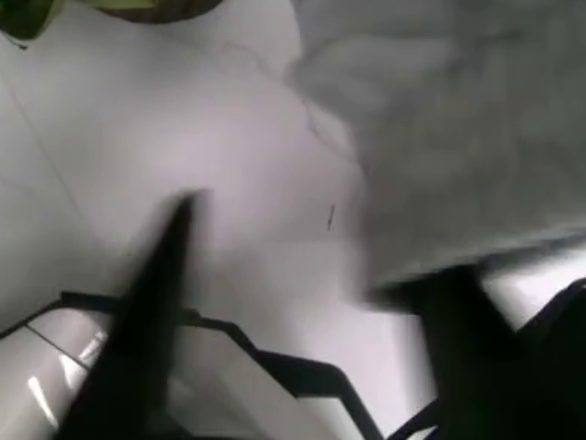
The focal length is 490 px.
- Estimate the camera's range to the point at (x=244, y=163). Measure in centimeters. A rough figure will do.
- The point at (x=244, y=163) is at a depth of 70 cm.
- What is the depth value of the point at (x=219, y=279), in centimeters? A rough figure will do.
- From the viewpoint of this photo, the point at (x=219, y=279) is 67 cm away.
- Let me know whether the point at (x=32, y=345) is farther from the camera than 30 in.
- Nope.
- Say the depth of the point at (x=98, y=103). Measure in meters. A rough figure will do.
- The z-distance from the camera to the point at (x=98, y=103) is 0.61 m.
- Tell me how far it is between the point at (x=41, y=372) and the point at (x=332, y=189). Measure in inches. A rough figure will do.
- The actual distance between the point at (x=41, y=372) and the point at (x=332, y=189) is close to 20 in.
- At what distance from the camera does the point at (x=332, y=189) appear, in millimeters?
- Along the camera's viewing axis, the point at (x=332, y=189) is 757 mm out.
